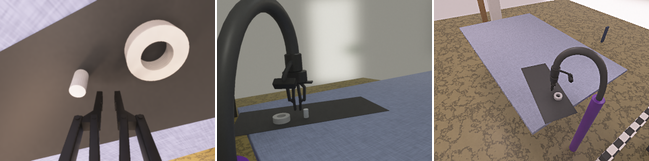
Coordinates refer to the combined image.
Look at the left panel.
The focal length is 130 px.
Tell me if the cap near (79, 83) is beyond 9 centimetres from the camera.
Yes.

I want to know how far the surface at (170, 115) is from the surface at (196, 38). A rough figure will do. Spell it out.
Thirteen centimetres.

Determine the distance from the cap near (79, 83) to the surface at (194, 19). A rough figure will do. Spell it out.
Thirteen centimetres.

